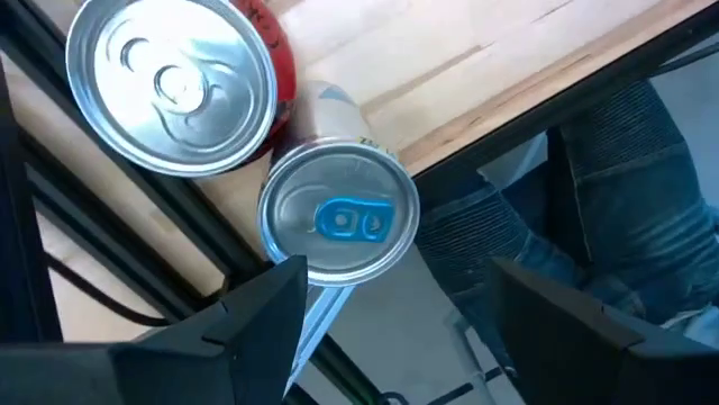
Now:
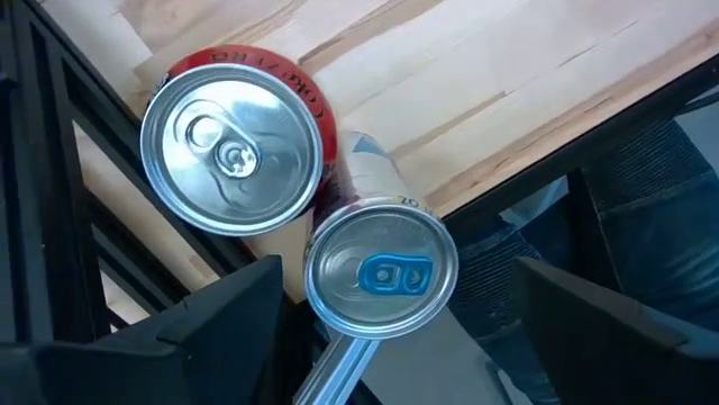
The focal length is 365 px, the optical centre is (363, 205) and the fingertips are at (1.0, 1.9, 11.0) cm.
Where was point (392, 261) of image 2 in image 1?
[351, 205]
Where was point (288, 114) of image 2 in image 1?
[238, 41]
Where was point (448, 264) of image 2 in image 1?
[410, 209]
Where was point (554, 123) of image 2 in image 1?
[531, 80]
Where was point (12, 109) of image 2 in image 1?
out of view
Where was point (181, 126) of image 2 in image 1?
[115, 48]
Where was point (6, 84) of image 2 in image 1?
out of view
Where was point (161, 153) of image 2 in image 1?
[92, 75]
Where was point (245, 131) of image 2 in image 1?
[190, 57]
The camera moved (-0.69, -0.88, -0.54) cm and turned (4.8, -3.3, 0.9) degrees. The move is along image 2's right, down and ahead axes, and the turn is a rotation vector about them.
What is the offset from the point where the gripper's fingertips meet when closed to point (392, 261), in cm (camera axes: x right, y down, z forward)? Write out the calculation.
In image 1: (351, 205)
Lens distortion: small
Without the rotation = (351, 205) rotated by (-4.8, 3.3, -0.9) degrees = (372, 236)
Shift in y = 236 − 261 = -25 px
Pixels from centre = 236 − 205 = 31 px
Depth = (focal length × move down − pixels from centre × move ahead) / shift = (365 × (-0.88) − 31 × (-0.54)) / (-25) = (-321.2 − (-16.74)) / (-25) = -304.46 / (-25) = 12.2 cm
Right of the camera = (x − centre x) × depth / focal length = (392 − 363) × 12.2 / 365 = 1.0 cm
Down from the camera = (y − centre y) × depth / focal length = (261 − 205) × 12.2 / 365 = 1.9 cm
Offset = (right, down, depth) − fingertips = (1.0, 1.9, 12.2) − (1.0, 1.9, 11.0) = (0.0, 0.0, 1.2) cm
Would the fingertips close on that exact spot? maybe
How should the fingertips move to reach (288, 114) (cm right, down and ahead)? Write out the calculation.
In image 1: (238, 41)
Lens distortion: small
Without the rotation = (238, 41) rotated by (-4.8, 3.3, -0.9) degrees = (263, 81)
Shift in y = 81 − 114 = -33 px
Pixels from centre = 81 − 205 = -124 px
Depth = (focal length × move down − pixels from centre × move ahead) / shift = (365 × (-0.88) − (-124) × (-0.54)) / (-33) = (-321.2 − 66.96) / (-33) = -388.16 / (-33) = 11.8 cm
Right of the camera = (x − centre x) × depth / focal length = (288 − 363) × 11.8 / 365 = -2.4 cm
Down from the camera = (y − centre y) × depth / focal length = (114 − 205) × 11.8 / 365 = -2.9 cm
Offset = (right, down, depth) − fingertips = (-2.4, -2.9, 11.8) − (1.0, 1.9, 11.0) = (-3.4, -4.8, 0.8) cm
Would the fingertips close on that exact spot? no
